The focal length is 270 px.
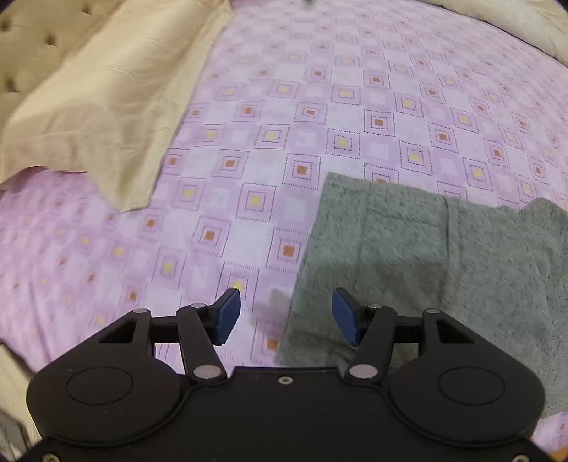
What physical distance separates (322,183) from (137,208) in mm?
225

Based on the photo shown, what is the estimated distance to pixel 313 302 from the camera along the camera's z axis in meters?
0.240

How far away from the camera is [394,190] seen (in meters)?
0.266

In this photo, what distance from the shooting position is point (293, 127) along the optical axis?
314mm

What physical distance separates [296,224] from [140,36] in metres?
0.475

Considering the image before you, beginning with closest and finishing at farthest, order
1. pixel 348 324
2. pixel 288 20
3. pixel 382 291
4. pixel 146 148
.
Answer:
1. pixel 348 324
2. pixel 382 291
3. pixel 146 148
4. pixel 288 20

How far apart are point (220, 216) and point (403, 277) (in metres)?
0.197

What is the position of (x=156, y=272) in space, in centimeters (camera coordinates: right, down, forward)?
(-14.4, 3.6, 27.5)

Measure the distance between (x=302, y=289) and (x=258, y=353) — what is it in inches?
2.86

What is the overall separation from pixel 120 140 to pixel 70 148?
4.50 inches

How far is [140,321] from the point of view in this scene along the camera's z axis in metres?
0.087

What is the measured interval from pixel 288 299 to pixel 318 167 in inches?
5.74

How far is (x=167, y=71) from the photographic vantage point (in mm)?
334

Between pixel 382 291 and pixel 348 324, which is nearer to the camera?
pixel 348 324

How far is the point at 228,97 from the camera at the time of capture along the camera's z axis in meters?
0.351

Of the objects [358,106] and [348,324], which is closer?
[348,324]

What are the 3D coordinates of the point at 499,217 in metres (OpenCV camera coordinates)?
(0.238, -0.025, 0.231)

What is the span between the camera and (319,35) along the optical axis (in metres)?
0.390

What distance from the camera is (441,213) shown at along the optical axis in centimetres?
24.7

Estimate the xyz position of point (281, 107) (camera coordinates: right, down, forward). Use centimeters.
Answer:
(-0.6, -17.7, 32.9)

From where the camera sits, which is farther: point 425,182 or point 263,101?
point 263,101

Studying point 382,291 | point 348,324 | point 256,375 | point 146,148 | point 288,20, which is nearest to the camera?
point 256,375

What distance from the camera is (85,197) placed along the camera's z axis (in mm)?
327
